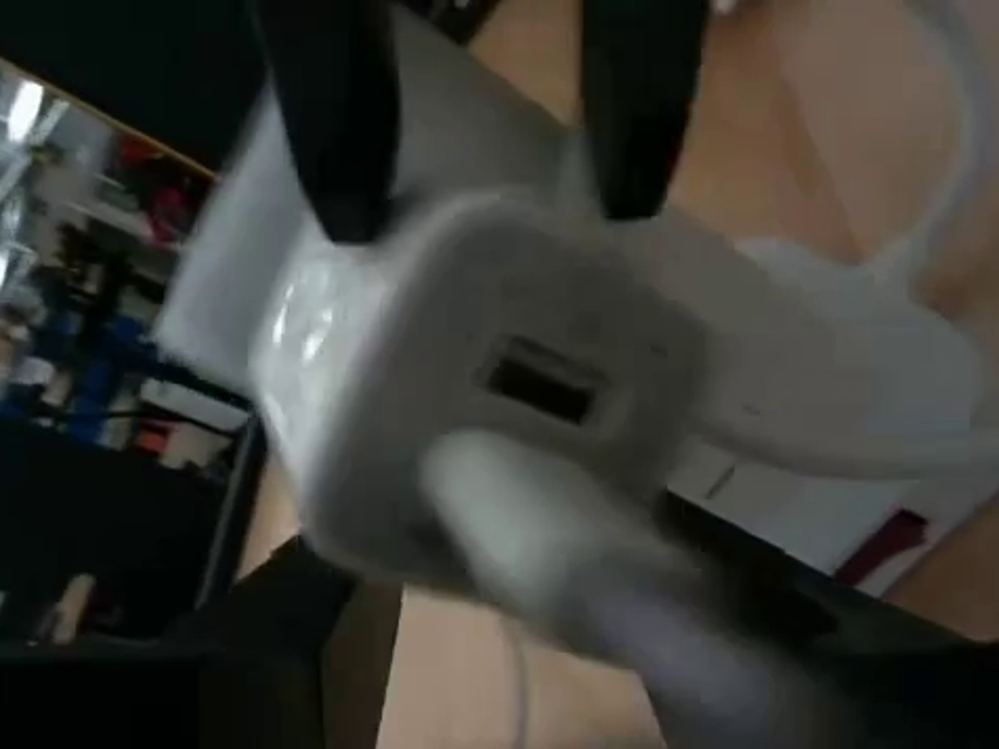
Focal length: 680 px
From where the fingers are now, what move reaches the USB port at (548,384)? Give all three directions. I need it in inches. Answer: right: 0.1 / up: 1.2 / back: 1.1
